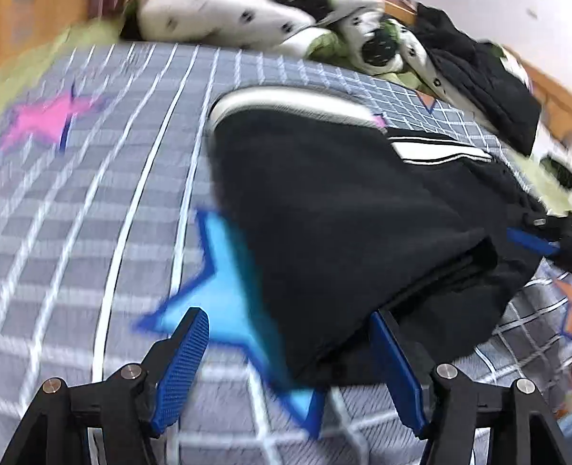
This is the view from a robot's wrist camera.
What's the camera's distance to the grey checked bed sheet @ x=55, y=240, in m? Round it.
0.17

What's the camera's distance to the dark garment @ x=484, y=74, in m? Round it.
0.68

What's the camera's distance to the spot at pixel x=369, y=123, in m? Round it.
0.28

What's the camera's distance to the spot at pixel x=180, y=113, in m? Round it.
0.32

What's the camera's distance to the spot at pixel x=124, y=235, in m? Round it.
0.19

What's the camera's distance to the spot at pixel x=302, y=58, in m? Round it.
0.55

